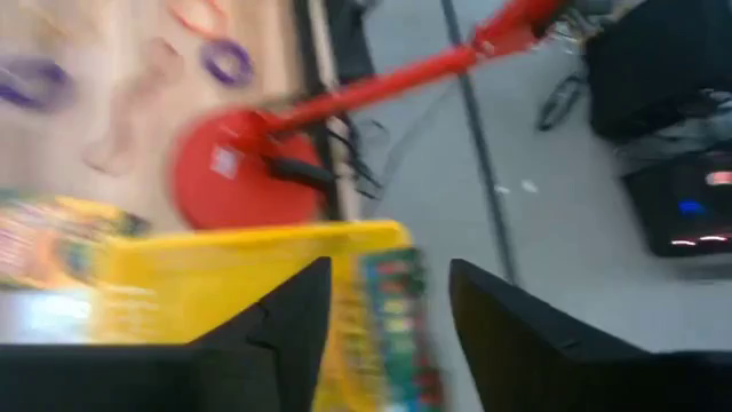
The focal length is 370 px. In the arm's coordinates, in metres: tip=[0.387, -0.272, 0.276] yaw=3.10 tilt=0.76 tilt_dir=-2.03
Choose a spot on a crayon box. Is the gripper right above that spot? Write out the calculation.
Crayon box: at (395, 318)
Where the gripper would land: (270, 312)
Error right in the image ≈ 0.022 m
Error up in the image ≈ -0.012 m
Image right, in the arm's axes = (cos(yaw), sin(yaw)) = (cos(3.10), sin(3.10)) = (-0.999, 0.042)
Image up, in the arm's axes = (-sin(yaw), cos(yaw)) = (-0.042, -0.999)
Move = error right · image right + error up · image up = 0.022 · (-0.999, 0.042) + (-0.012) · (-0.042, -0.999) = (-0.021, 0.013) m
Goal = tip + move = (0.387, -0.272) + (-0.021, 0.013) = (0.366, -0.259) m
Length of the move = √((-0.021)² + 0.013²) = 0.025 m
Lined up (within 0.02 m)? 0.025 ≥ 0.02, so no
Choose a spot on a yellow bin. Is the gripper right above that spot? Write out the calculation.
Yellow bin: at (207, 287)
Where the gripper would land: (270, 312)
Error right in the image ≈ -0.056 m
Error up in the image ≈ 0.007 m
Image right, in the arm's axes = (cos(yaw), sin(yaw)) = (cos(3.10), sin(3.10)) = (-0.999, 0.042)
Image up, in the arm's axes = (-sin(yaw), cos(yaw)) = (-0.042, -0.999)
Move = error right · image right + error up · image up = -0.056 · (-0.999, 0.042) + 0.007 · (-0.042, -0.999) = (0.056, -0.009) m
Goal = tip + move = (0.387, -0.272) + (0.056, -0.009) = (0.443, -0.281) m
Length of the move = √(0.056² + (-0.009)²) = 0.057 m
Lined up (within 0.02 m)? 0.057 ≥ 0.02, so no
